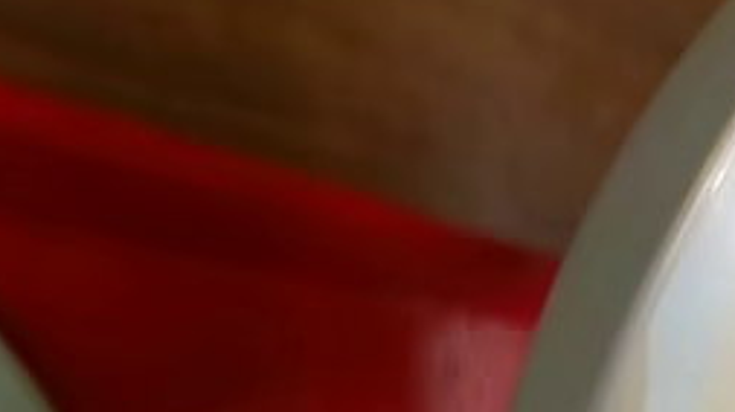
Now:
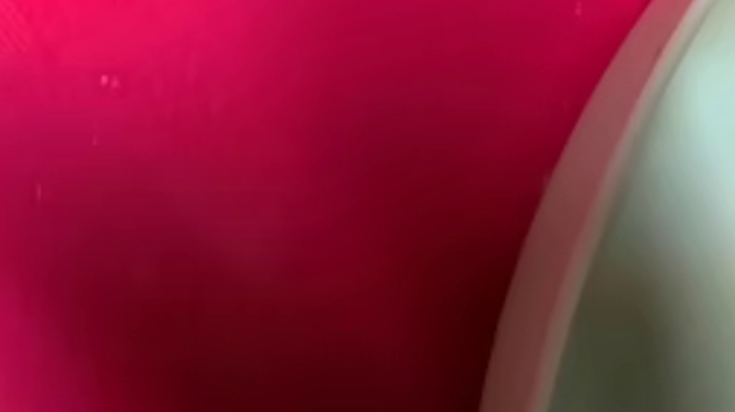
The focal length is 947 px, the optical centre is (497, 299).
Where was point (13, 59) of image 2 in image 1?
out of view
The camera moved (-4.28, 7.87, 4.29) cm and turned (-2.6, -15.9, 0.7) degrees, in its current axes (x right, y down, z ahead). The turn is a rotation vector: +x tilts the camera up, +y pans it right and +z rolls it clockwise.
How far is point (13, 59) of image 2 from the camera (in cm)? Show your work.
Same point in image 1: out of view, so can't triangulate
Depth ≈ 7.3 cm
